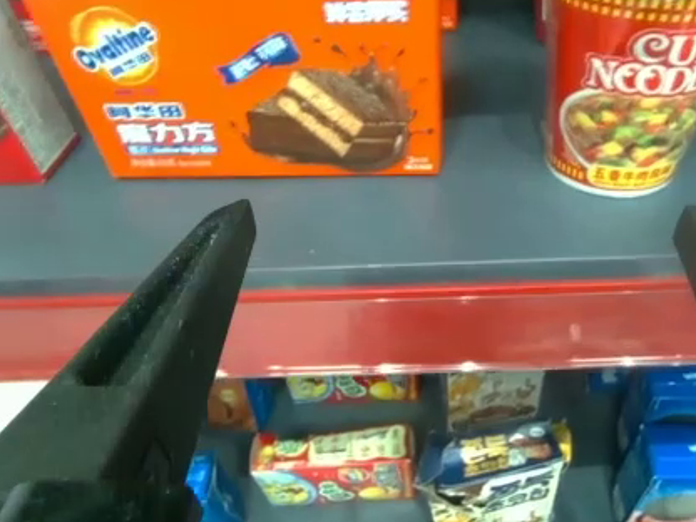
The spot at pixel <107, 226> — depth?
10.5 inches

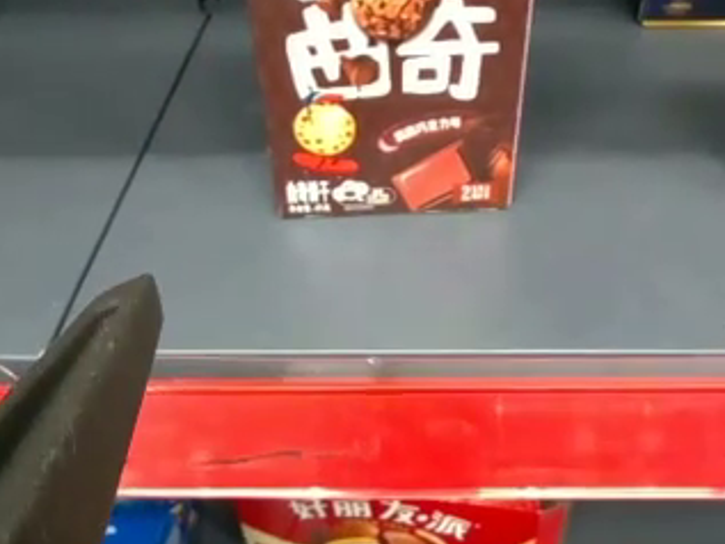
The spot at pixel <355, 62> — depth?
10.2 inches

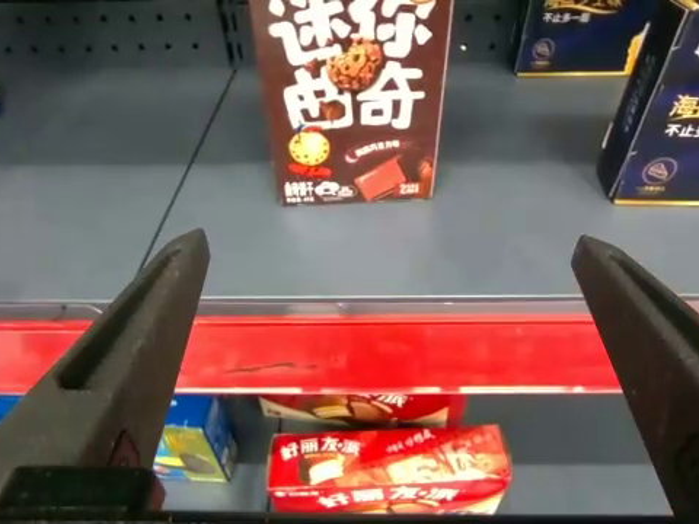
The brown cookie box located at <351, 95> — depth?
9.4 inches

